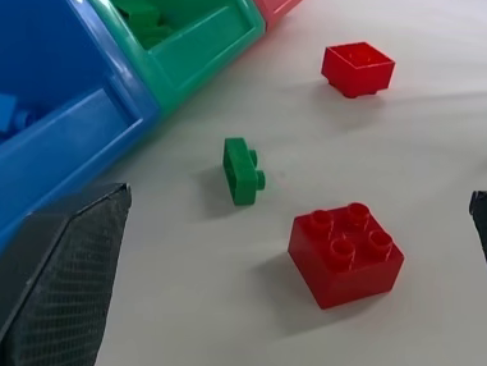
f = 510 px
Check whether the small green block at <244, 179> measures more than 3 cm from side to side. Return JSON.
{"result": false}

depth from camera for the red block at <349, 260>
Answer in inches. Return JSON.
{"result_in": 6.8}

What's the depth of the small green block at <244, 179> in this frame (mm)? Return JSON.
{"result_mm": 216}

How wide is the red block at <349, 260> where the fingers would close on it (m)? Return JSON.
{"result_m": 0.037}

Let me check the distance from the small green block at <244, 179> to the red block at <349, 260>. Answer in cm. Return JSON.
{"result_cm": 6.3}

